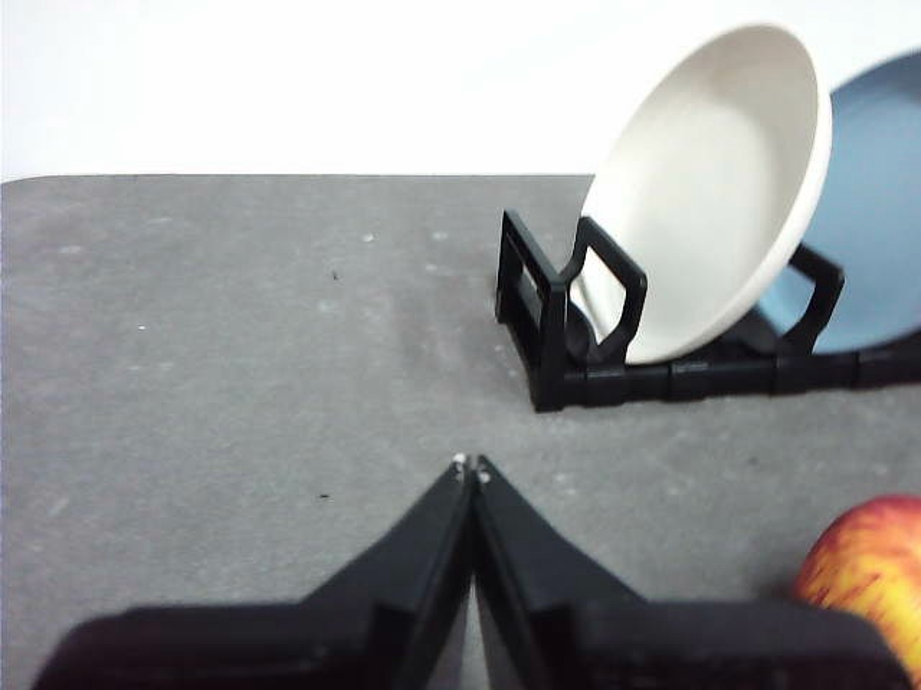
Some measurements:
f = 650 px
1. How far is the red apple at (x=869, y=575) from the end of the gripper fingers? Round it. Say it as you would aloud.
Fourteen centimetres.
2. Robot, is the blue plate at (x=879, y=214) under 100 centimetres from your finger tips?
Yes.
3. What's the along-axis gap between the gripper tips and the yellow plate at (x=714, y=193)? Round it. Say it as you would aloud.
Thirty centimetres.
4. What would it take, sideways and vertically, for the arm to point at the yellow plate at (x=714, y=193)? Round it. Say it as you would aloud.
Right fifteen centimetres, then up two centimetres.
